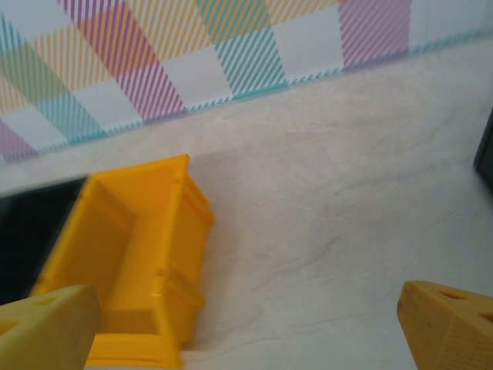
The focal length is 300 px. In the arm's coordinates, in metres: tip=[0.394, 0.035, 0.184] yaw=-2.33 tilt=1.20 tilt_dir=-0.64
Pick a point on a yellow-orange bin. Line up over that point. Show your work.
Yellow-orange bin: pixel (131, 242)
Spot straight below the gripper: below the image
Error right in the image ~ -0.193 m
Error up in the image ~ 0.149 m
Image right, in the arm's axes = (cos(yaw), sin(yaw)) = (cos(-2.33), sin(-2.33)) = (-0.688, -0.725)
Image up, in the arm's axes = (-sin(yaw), cos(yaw)) = (0.725, -0.688)
Move = error right * image right + error up * image up = -0.193 * (-0.688, -0.725) + 0.149 * (0.725, -0.688) = (0.241, 0.037) m
Goal = tip + move = (0.394, 0.035) + (0.241, 0.037) = (0.635, 0.072) m
Length of the move = sqrt(0.241**2 + 0.037**2) = 0.244 m
Lined up already (within 0.02 m)? 0.244 >= 0.02, so no
